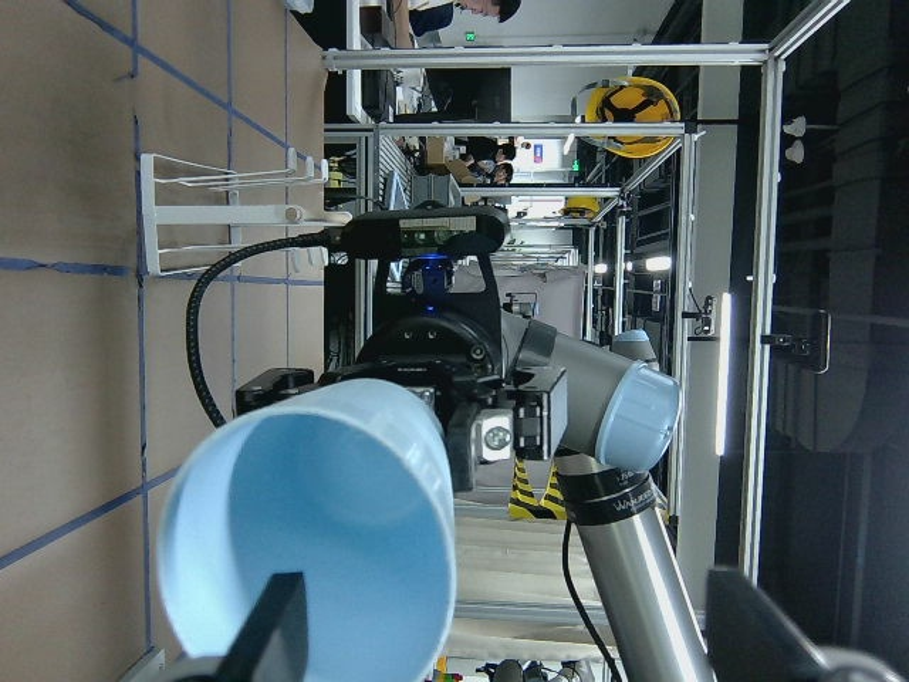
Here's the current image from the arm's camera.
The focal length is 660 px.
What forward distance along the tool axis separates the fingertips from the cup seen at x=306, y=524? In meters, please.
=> Approximately 0.057 m.
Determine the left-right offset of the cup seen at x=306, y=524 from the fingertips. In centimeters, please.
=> 6.3 cm left.
